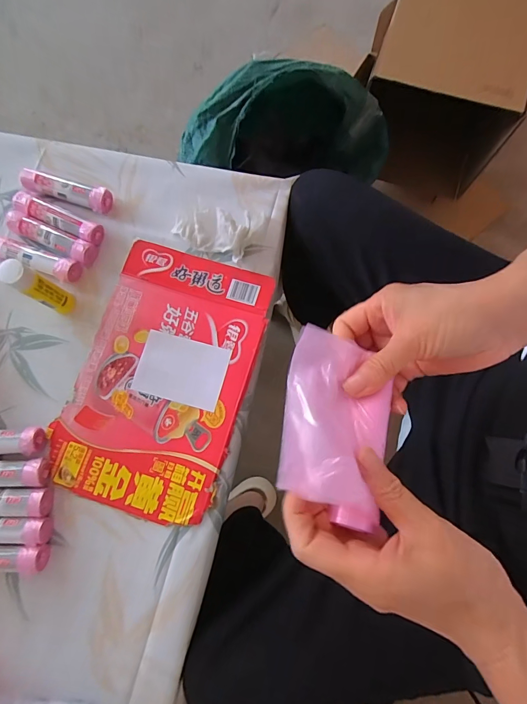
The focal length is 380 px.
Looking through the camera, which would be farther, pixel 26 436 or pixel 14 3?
pixel 14 3

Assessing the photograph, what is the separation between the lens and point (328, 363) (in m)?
0.262

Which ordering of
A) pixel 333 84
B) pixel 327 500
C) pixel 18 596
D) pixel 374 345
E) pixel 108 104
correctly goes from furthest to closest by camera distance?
1. pixel 108 104
2. pixel 333 84
3. pixel 18 596
4. pixel 374 345
5. pixel 327 500

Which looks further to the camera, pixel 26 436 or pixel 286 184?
pixel 286 184

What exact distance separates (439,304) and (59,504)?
445mm

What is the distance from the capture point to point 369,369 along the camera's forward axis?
256mm

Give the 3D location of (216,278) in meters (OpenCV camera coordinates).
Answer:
(-0.060, -0.094, 0.484)

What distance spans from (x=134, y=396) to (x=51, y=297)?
149 millimetres

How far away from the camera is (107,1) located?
1205mm

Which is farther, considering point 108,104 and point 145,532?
point 108,104

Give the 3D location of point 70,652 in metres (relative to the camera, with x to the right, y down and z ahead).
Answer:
(-0.201, 0.314, 0.394)

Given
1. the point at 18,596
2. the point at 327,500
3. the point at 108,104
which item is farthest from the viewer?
the point at 108,104

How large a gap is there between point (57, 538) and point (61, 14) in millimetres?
1504

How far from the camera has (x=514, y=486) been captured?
0.281 m

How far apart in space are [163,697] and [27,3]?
1.690 m

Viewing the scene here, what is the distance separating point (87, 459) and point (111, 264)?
24.5 cm

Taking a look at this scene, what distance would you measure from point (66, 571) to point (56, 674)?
0.309ft

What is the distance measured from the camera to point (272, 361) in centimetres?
92.5

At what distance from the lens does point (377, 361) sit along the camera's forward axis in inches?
9.95

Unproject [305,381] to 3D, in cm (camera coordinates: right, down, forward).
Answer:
(2.7, 1.9, 24.6)

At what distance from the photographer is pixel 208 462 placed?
1.434ft

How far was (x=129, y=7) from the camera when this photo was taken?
4.018ft

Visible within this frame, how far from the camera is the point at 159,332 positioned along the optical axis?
47.3 centimetres
